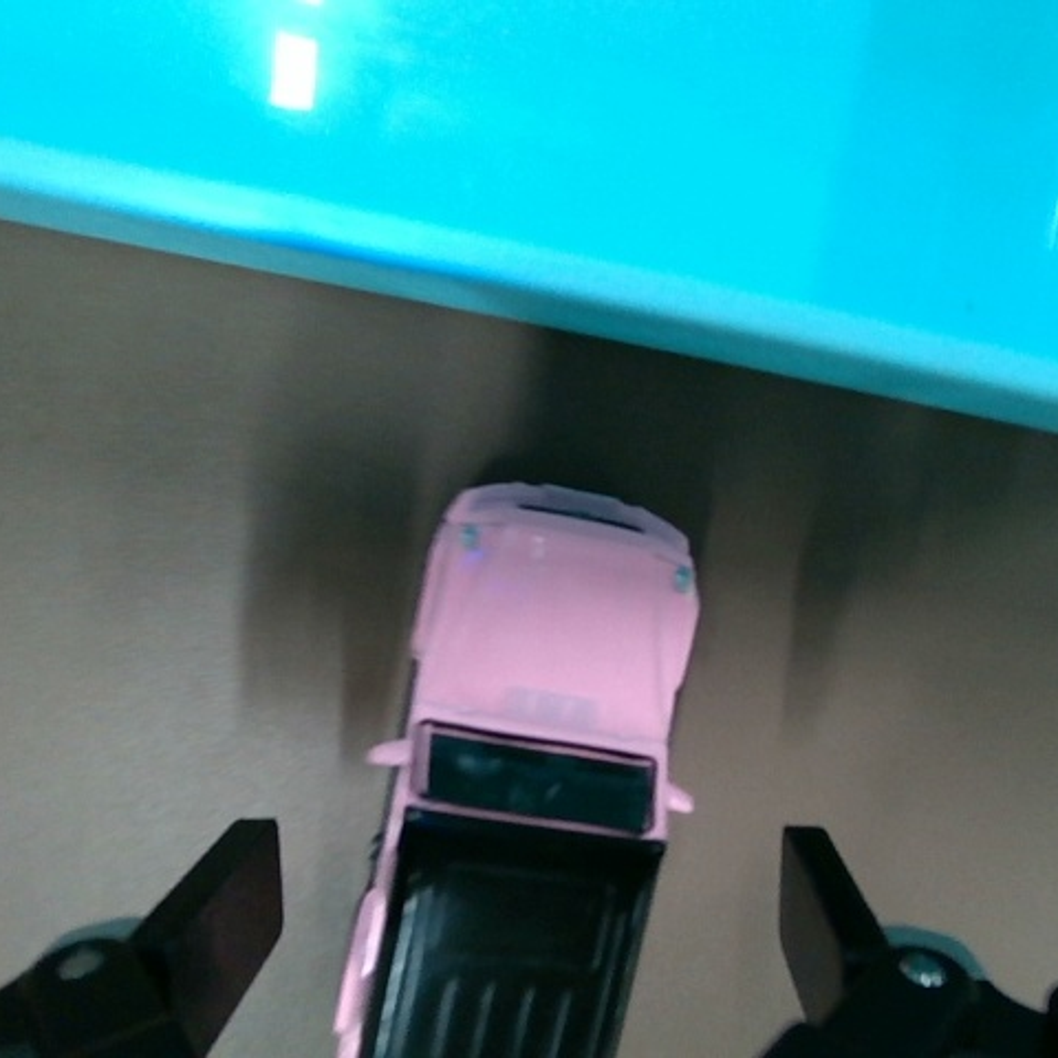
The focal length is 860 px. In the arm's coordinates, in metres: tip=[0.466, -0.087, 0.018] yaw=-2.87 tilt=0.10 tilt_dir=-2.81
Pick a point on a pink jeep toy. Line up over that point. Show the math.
Pink jeep toy: pixel (534, 772)
Spot straight below the gripper: (537, 842)
Error right in the picture ≈ -0.001 m
Error up in the picture ≈ 0.022 m
Picture right, in the arm's axes = (cos(yaw), sin(yaw)) = (cos(-2.87), sin(-2.87)) = (-0.963, -0.268)
Picture up, in the arm's axes = (-sin(yaw), cos(yaw)) = (0.268, -0.963)
Move = error right × picture right + error up × picture up = -0.001 × (-0.963, -0.268) + 0.022 × (0.268, -0.963) = (0.007, -0.021) m
New position = tip + move = (0.466, -0.087) + (0.007, -0.021) = (0.473, -0.108) m
Distance to move = √(0.007² + (-0.021)²) = 0.022 m
Lined up before the move (within 0.02 m)? 0.022 ≥ 0.02, so no
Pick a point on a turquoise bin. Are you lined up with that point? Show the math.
Turquoise bin: pixel (611, 155)
Spot straight below the gripper: (537, 842)
Error right in the picture ≈ 0.019 m
Error up in the picture ≈ 0.136 m
Picture right, in the arm's axes = (cos(yaw), sin(yaw)) = (cos(-2.87), sin(-2.87)) = (-0.963, -0.268)
Picture up, in the arm's axes = (-sin(yaw), cos(yaw)) = (0.268, -0.963)
Move = error right × picture right + error up × picture up = 0.019 × (-0.963, -0.268) + 0.136 × (0.268, -0.963) = (0.018, -0.136) m
New position = tip + move = (0.466, -0.087) + (0.018, -0.136) = (0.484, -0.223) m
Distance to move = √(0.018² + (-0.136)²) = 0.137 m
Lined up (within 0.02 m)? 0.137 ≥ 0.02, so no
